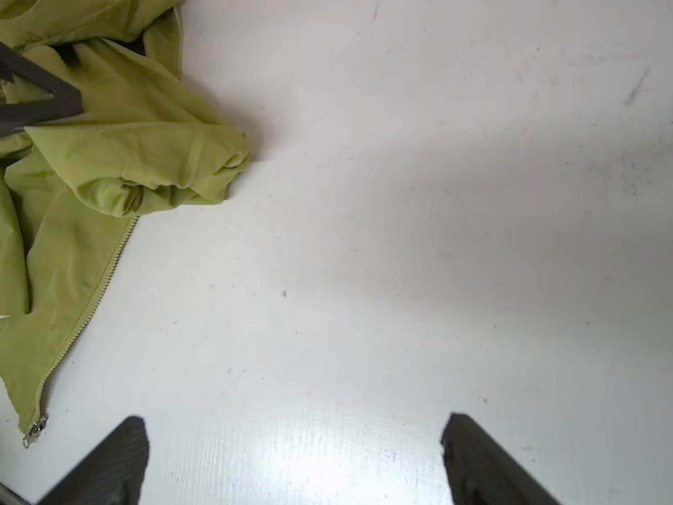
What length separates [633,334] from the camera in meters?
0.194

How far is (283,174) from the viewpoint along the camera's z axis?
0.937ft

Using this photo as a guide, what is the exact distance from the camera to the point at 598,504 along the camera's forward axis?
18.9 cm

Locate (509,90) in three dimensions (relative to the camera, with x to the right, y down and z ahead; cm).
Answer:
(10.6, -9.5, 23.1)

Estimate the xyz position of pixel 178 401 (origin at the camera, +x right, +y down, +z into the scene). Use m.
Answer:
(-0.134, 0.117, 0.291)

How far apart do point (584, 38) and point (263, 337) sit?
272mm

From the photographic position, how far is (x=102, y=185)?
243 millimetres

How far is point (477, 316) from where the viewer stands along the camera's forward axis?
0.219 meters

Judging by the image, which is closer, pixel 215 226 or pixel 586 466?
pixel 586 466

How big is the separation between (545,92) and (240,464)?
0.307 meters

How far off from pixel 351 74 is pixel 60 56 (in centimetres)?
25.7

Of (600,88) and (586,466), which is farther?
(600,88)

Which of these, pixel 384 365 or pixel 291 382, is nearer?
pixel 384 365

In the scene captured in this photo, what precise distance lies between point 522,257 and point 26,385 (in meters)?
0.498

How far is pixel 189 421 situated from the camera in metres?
0.284

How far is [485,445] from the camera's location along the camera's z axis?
8.6 cm

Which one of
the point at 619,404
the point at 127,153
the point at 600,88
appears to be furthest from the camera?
the point at 127,153

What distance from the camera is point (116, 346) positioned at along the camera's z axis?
12.94 inches

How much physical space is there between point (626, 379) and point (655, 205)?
0.082 metres

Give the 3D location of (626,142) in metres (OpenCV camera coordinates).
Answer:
(0.152, -0.056, 0.206)

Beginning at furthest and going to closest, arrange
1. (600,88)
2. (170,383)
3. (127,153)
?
(170,383) → (127,153) → (600,88)

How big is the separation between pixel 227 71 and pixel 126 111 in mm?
108

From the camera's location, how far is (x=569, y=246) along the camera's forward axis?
0.208m
